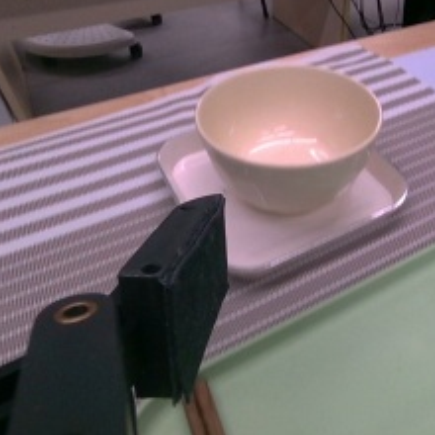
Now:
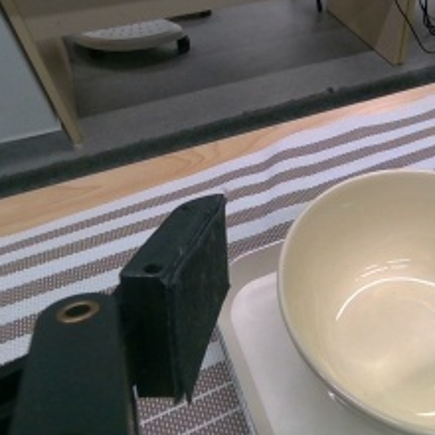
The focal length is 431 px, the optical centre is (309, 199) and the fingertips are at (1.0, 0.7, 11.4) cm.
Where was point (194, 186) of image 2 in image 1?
[145, 110]
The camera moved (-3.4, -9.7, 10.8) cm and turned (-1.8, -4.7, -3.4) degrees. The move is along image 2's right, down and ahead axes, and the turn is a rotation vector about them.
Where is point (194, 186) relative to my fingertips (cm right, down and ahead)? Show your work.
In image 1: (145, 110)
Lens distortion: small
Corrected for the turn = (145, 110) rotated by (1.8, 4.7, 3.4) degrees = (189, 90)
Shift in y = 90 - 186 = -96 px
Pixels from centre = 90 - 199 = -109 px
Depth = (focal length × move down - pixels from centre × move ahead) / shift = (431 × (-9.7) - (-109) × 10.8) / (-96) = (-4180.7 - (-1177.2)) / (-96) = -3003.5 / (-96) = 31.3 cm
Right of the camera = (x - centre x) × depth / focal length = (194 - 309) × 31.3 / 431 = -8.4 cm
Down from the camera = (y - centre y) × depth / focal length = (186 - 199) × 31.3 / 431 = -0.9 cm
Offset = (right, down, depth) - fingertips = (-8.4, -0.9, 31.3) - (1.0, 0.7, 11.4) = (-9.4, -1.6, 19.9) cm
Between the fingers? no
